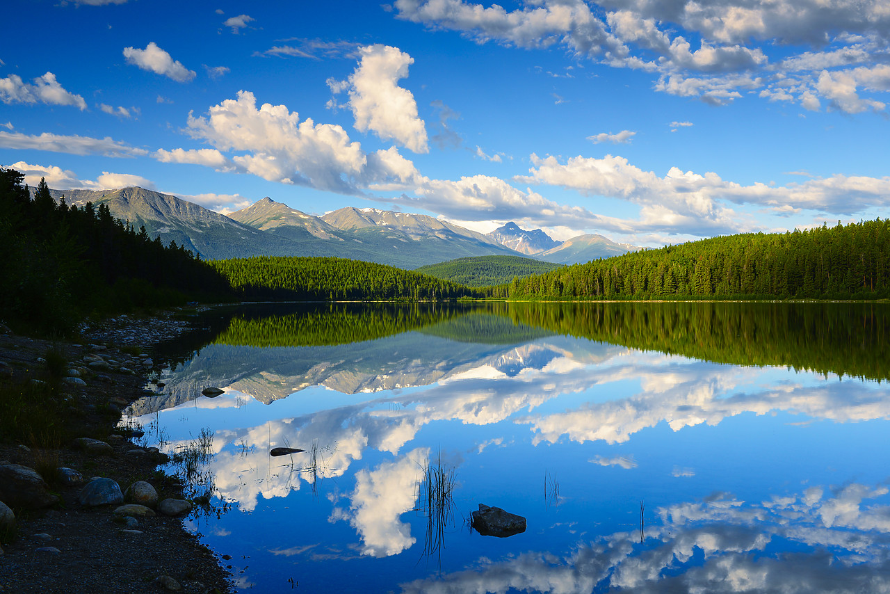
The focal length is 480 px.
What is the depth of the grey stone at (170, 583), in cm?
649.4
